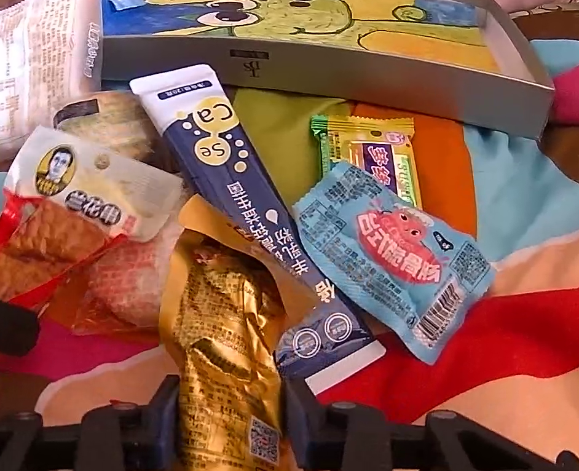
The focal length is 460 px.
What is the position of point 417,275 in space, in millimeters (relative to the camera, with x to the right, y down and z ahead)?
(54, 16, 187)

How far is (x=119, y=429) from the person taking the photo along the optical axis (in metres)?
0.077

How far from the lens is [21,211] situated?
173mm

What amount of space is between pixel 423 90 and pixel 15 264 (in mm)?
224

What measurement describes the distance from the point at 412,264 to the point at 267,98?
138mm

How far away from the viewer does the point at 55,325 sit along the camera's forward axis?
0.176 metres

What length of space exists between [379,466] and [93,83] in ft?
0.846

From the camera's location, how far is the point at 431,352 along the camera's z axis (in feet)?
0.568

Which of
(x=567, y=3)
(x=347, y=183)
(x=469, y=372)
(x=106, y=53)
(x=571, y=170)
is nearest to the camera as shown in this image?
(x=469, y=372)

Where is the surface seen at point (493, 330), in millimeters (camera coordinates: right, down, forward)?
(81, 35, 164)

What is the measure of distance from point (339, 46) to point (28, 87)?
0.184 metres

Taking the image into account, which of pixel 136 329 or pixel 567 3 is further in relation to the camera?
pixel 567 3

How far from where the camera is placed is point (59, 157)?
7.48 inches

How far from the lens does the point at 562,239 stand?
196mm

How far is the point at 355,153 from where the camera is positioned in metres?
0.231

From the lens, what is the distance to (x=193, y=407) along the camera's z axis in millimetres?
110

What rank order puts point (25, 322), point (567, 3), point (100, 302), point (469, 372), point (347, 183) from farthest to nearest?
point (567, 3) > point (347, 183) > point (100, 302) > point (469, 372) > point (25, 322)

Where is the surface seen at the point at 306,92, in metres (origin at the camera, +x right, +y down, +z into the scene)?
(0.011, -0.085, 0.263)

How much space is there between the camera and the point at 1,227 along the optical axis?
6.61 inches

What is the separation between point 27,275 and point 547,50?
349mm

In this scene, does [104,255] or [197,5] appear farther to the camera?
[197,5]

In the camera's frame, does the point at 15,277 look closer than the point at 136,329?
Yes

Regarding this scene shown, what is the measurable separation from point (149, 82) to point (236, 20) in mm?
191
